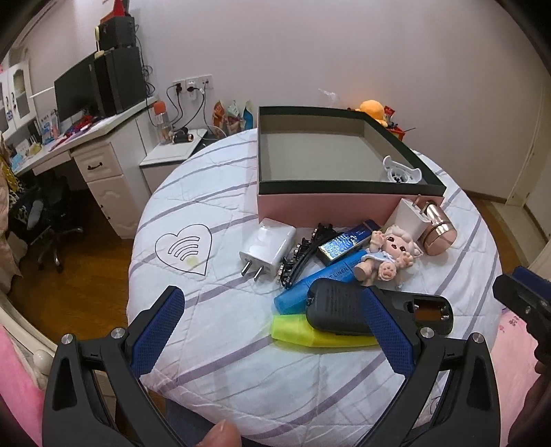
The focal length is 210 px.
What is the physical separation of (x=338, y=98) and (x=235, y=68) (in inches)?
24.37

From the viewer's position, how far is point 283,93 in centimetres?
103.9

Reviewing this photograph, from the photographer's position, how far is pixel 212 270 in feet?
0.627

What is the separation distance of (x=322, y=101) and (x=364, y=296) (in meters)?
1.172

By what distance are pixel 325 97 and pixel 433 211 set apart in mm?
1011

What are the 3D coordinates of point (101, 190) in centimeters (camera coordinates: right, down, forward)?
(-90.1, -19.2, 85.1)

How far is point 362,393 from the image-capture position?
0.359 ft

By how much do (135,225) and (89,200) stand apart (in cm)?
105.3

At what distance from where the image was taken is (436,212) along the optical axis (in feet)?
0.631

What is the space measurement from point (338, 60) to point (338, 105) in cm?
28.9

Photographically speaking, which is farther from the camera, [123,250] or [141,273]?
[123,250]

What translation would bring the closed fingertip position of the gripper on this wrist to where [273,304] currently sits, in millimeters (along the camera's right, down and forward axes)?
(3, 30, 37)

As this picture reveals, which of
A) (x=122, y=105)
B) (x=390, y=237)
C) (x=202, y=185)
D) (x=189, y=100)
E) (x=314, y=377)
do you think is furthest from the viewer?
(x=189, y=100)

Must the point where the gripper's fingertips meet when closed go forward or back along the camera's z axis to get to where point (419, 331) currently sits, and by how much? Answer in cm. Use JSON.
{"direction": "back", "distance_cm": 6.9}

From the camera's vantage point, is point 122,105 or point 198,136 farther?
point 198,136

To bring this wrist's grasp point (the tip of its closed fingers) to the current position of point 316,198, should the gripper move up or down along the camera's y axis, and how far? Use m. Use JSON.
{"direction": "up", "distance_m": 0.062}

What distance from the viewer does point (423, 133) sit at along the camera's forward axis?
111.7cm

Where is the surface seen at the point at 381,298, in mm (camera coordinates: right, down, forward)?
(55, 36, 91)

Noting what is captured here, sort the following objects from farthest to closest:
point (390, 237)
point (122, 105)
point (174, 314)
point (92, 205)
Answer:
point (92, 205)
point (122, 105)
point (390, 237)
point (174, 314)

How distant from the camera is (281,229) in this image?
0.203 m

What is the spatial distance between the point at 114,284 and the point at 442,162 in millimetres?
2483

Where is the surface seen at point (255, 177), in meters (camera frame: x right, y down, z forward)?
(-0.022, -0.070, 0.299)

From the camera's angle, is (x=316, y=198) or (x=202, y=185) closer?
(x=316, y=198)

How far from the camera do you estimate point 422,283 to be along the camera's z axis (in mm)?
173

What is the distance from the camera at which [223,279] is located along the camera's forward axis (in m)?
0.184

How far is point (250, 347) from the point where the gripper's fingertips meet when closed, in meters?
0.060

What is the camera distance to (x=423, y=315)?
0.453ft
